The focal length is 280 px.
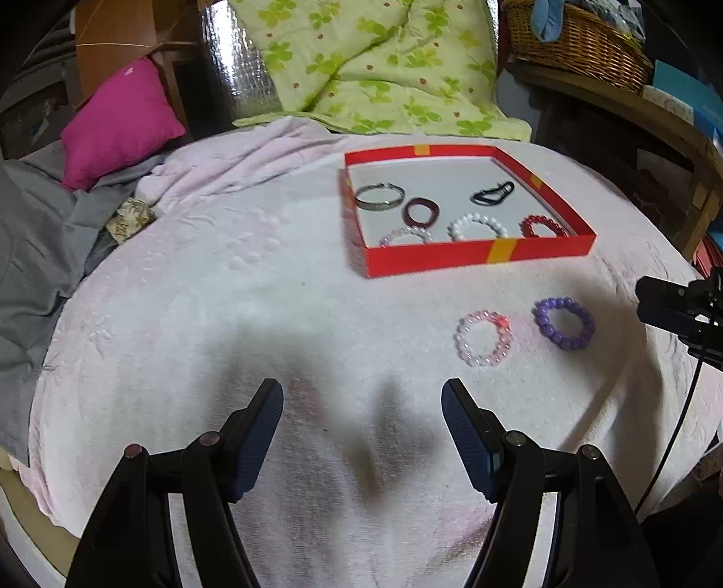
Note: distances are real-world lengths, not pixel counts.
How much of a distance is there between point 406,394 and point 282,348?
0.323ft

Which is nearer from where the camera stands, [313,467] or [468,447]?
[468,447]

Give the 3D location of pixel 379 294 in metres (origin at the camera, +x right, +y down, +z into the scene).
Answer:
(0.015, 0.000, 0.237)

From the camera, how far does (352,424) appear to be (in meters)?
0.163

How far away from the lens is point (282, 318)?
22.8 cm

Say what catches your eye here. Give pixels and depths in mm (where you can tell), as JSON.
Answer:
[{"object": "magenta pillow", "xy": [118, 120]}, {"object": "pale pink bead bracelet", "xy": [483, 339]}, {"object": "black hair clip", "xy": [493, 194], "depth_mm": 330}, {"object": "red tray", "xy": [479, 257], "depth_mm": 240}, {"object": "green floral quilt", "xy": [374, 65]}, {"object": "purple bead bracelet", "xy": [563, 322]}]

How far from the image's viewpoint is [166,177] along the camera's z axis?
1.554ft

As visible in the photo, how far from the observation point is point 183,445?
0.504 ft

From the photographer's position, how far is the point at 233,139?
1.668ft

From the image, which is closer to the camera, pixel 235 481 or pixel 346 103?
pixel 235 481

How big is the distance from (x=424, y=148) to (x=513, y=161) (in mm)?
148

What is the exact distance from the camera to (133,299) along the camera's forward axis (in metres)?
0.272

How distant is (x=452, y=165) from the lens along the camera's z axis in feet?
1.311

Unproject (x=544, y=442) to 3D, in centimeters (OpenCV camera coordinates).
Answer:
(12.0, 9.4, 13.4)

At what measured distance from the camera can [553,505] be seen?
10.4cm

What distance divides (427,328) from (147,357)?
0.259 meters
